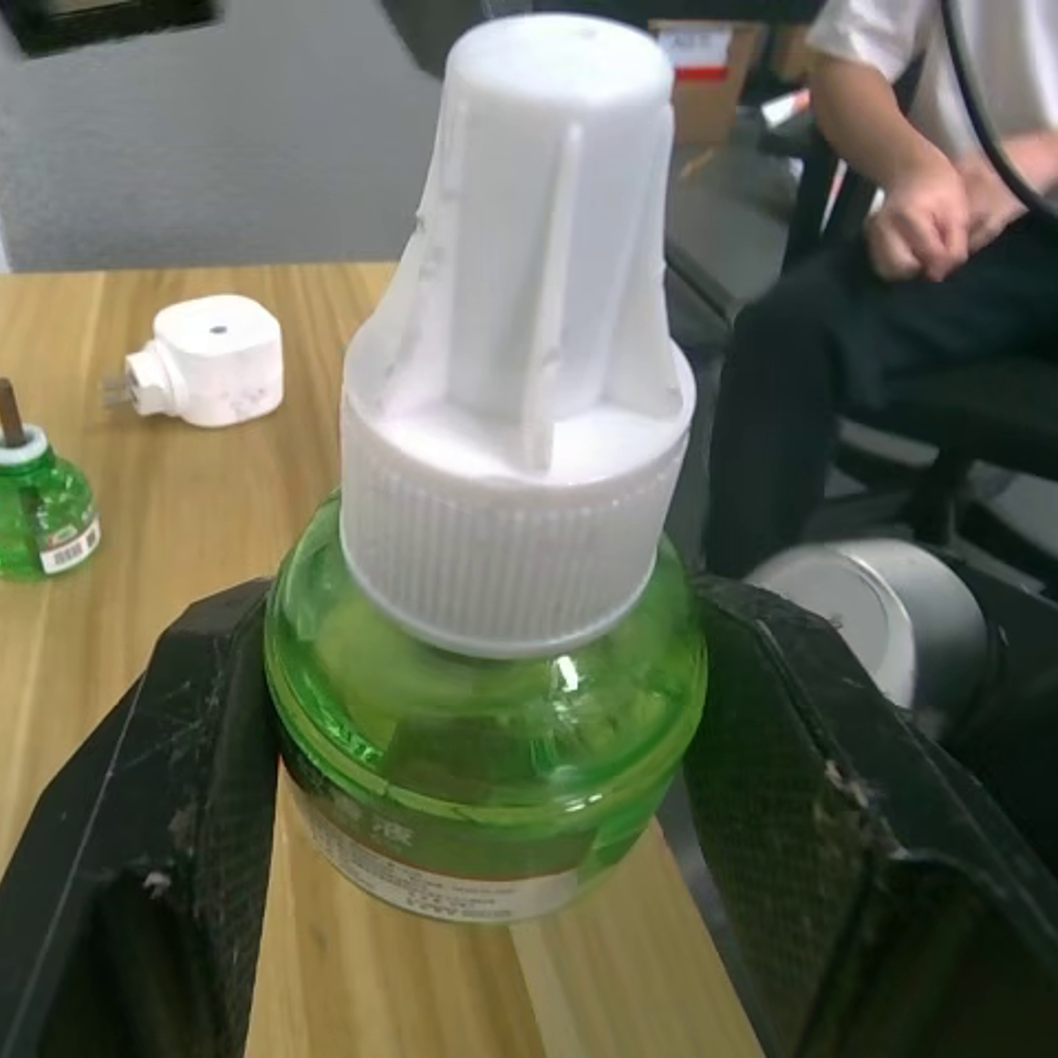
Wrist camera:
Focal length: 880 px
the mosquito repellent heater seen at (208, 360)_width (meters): 0.07
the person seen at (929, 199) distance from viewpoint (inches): 33
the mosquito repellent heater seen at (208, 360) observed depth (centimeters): 39
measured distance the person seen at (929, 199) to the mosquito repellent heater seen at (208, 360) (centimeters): 79
